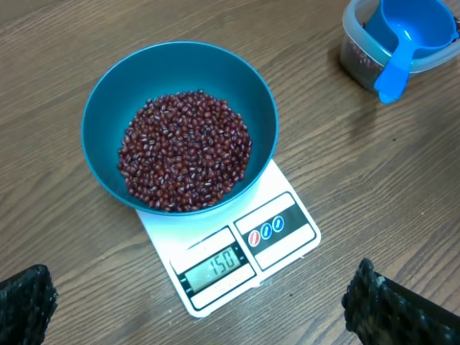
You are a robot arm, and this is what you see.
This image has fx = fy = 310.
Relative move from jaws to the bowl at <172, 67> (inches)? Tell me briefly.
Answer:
About 1.4 inches left, 1.2 inches up and 10.2 inches forward.
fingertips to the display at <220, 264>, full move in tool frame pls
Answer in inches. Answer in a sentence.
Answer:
The hand-frame displacement from the fingertips to the display at <220, 264> is 0.6 inches right, 5.6 inches down and 6.4 inches forward.
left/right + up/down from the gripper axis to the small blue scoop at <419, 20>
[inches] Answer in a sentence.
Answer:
Jog 10.1 inches right and 2.9 inches up.
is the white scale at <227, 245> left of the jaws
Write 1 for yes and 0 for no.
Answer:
0
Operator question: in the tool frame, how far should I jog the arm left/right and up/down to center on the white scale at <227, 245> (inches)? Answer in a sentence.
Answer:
The alignment correction needed for the white scale at <227, 245> in gripper coordinates is 0.8 inches right and 5.0 inches down.
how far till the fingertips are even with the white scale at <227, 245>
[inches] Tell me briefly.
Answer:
About 6.9 inches along the axis.
